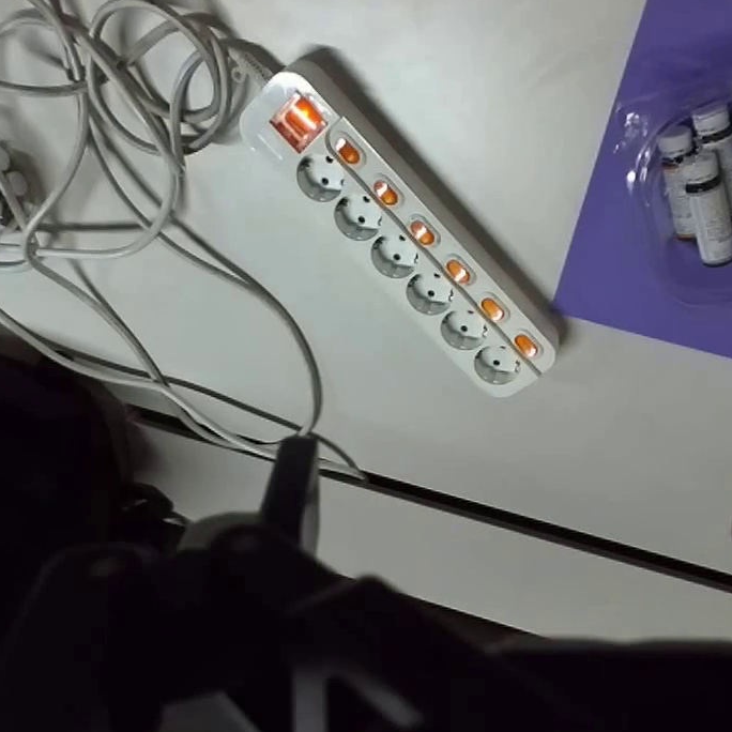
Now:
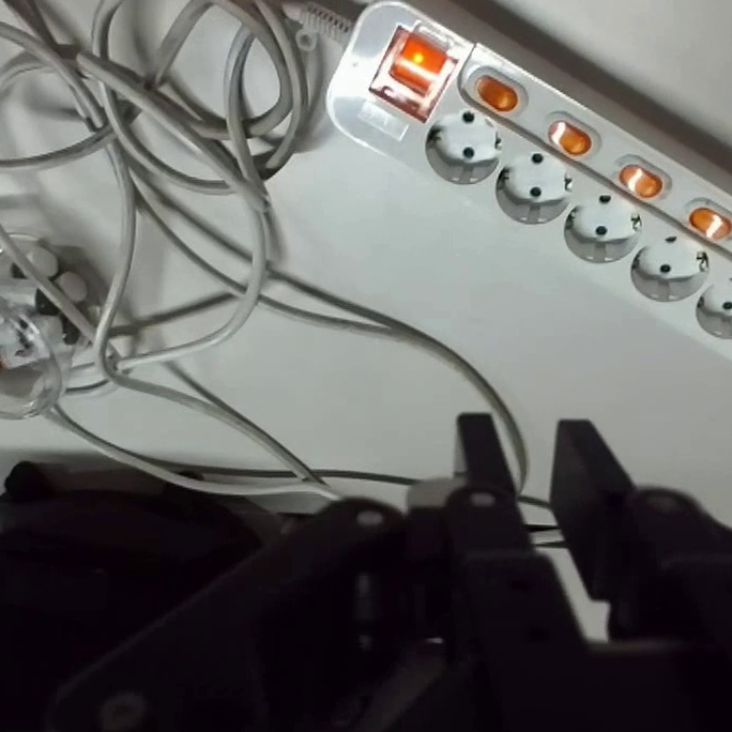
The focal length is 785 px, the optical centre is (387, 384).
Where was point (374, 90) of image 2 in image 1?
[272, 122]
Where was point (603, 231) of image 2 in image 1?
[397, 257]
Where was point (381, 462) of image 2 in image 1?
[221, 383]
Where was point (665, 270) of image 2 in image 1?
[430, 294]
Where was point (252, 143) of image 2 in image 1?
[183, 126]
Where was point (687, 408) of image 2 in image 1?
[433, 394]
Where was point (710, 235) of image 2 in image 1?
[457, 279]
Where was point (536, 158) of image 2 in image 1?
[365, 199]
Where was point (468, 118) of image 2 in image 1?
[328, 160]
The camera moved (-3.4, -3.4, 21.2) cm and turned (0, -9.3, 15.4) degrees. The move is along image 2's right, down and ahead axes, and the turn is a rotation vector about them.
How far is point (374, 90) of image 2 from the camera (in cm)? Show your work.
Match in image 1: (272, 122)
Lens distortion: small
Corrected for the turn = (272, 122) rotated by (0, 9.3, -15.4) degrees = (335, 149)
Shift in y = 149 - 90 = 59 px
Pixels from centre = 149 - 384 = -235 px
Depth = (focal length * move down - pixels from centre * move ahead) / shift = (785 * (-3.4) - (-235) * 21.2) / 59 = (-2669 - (-4982)) / 59 = 2313 / 59 = 39.2 cm
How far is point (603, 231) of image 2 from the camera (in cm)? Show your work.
Match in image 1: (397, 257)
Lens distortion: small
Corrected for the turn = (397, 257) rotated by (0, 9.3, -15.4) degrees = (489, 240)
Shift in x = 489 - 603 = -114 px
Pixels from centre = 489 - 387 = 102 px
Depth = (focal length * move right - pixels from centre * move ahead) / shift = (785 * (-3.4) - 102 * 21.2) / (-114) = (-2669 - 2162.4) / (-114) = -4831.4 / (-114) = 42.4 cm
